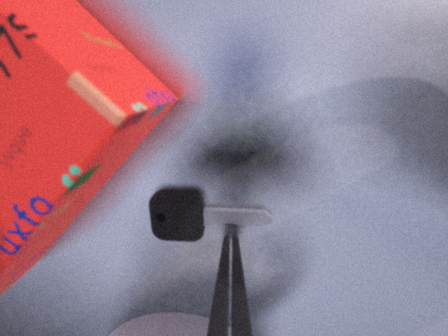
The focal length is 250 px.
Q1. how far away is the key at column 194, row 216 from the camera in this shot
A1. I'd say 0.093 m.

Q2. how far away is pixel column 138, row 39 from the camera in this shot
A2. I'd say 0.076 m.

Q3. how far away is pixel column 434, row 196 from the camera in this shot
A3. I'd say 0.087 m.

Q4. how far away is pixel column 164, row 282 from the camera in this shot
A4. I'd say 0.109 m.

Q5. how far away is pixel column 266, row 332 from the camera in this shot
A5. I'd say 0.115 m.

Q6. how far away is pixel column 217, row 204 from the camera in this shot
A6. I'd say 0.094 m.

